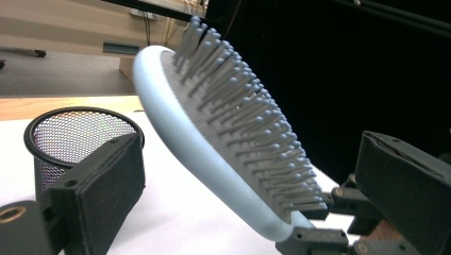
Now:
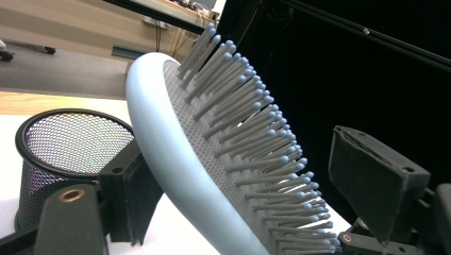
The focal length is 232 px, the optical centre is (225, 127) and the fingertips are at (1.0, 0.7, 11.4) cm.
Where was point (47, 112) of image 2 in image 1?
[48, 112]
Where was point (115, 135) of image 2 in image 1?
[116, 128]
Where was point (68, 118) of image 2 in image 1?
[69, 116]
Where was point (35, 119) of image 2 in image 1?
[39, 120]
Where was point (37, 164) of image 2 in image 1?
[48, 160]
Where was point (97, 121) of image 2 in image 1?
[97, 117]
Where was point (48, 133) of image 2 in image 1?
[53, 132]
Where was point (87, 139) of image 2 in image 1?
[90, 134]
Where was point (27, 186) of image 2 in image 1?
[40, 181]
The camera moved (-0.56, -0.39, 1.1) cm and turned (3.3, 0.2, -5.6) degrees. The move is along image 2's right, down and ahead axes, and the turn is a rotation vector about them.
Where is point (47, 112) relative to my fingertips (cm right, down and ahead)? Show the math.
In image 1: (48, 112)
Lens distortion: small
With the camera's turn undone = (48, 112) rotated by (-3.3, -0.2, 5.6) degrees = (49, 108)
Disparity in y = 108 - 112 = -4 px, too small to triangulate
Depth: about 19.0 cm
Right of the camera: about -14.8 cm
Down from the camera: about -1.3 cm
From the fingertips = (right, down, depth) - fingertips = (-14.8, -1.3, 19.0) - (1.0, 0.7, 11.4) = (-15.8, -2.0, 7.6) cm
Between the fingers? no
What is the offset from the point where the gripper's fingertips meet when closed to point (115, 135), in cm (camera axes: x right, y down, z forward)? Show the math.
In image 1: (116, 128)
Lens distortion: small
With the camera's turn undone = (116, 128) rotated by (-3.3, -0.2, 5.6) degrees = (115, 131)
Disparity in y = 131 - 135 = -4 px, too small to triangulate
Depth: about 22.6 cm
Right of the camera: about -10.9 cm
Down from the camera: about 0.8 cm
From the fingertips = (right, down, depth) - fingertips = (-10.9, 0.8, 22.6) - (1.0, 0.7, 11.4) = (-11.9, 0.1, 11.2) cm
Between the fingers? no
